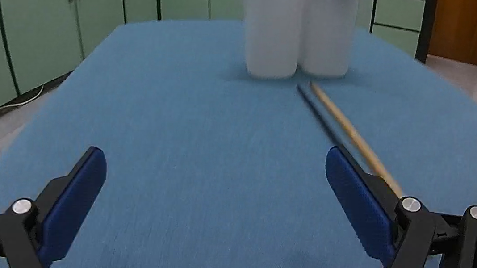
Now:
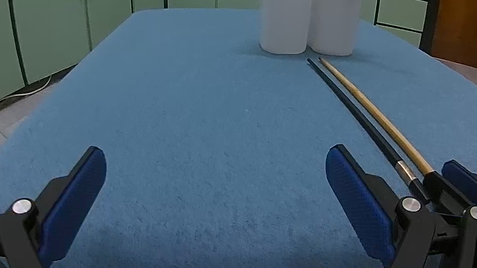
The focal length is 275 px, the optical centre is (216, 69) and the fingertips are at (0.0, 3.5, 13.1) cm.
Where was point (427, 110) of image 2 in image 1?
[425, 145]
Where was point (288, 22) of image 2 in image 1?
[276, 43]
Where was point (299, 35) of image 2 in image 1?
[288, 56]
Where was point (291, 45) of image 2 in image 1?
[280, 68]
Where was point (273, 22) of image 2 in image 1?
[259, 43]
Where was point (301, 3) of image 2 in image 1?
[289, 22]
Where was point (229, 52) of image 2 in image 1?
[213, 77]
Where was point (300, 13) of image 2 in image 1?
[289, 33]
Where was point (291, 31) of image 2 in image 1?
[279, 52]
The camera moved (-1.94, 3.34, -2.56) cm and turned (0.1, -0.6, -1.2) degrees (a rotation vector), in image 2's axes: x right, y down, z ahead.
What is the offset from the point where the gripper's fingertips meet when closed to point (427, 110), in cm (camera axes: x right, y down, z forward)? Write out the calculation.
Match in image 1: (425, 145)
Lens distortion: too large to triangulate
Estimated depth ≈ 22.5 cm
Right of the camera ≈ 22.4 cm
Down from the camera ≈ 4.3 cm
Offset = (right, down, depth) − fingertips = (22.4, 4.3, 22.5) − (0.0, 3.5, 13.1) = (22.4, 0.8, 9.4) cm
Between the fingers? no
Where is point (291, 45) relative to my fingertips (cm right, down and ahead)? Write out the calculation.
Match in image 1: (280, 68)
Lens distortion: small
With the camera's turn undone = (280, 68) rotated by (-0.1, 0.6, 1.2) degrees = (283, 70)
Shift in y = 70 − 45 = 25 px
Pixels from centre = 70 − 69 = 1 px
Depth = (focal length × move down − pixels from centre × move ahead) ÷ shift = (275 × 3.34 − 1 × (-2.56)) ÷ 25 = (918.5 − (-2.56)) ÷ 25 = 921.06 ÷ 25 = 36.8 cm
Right of the camera ≈ 10.4 cm
Down from the camera ≈ -3.4 cm
Offset = (right, down, depth) − fingertips = (10.4, -3.4, 36.8) − (0.0, 3.5, 13.1) = (10.4, -6.9, 23.7) cm
Between the fingers? no
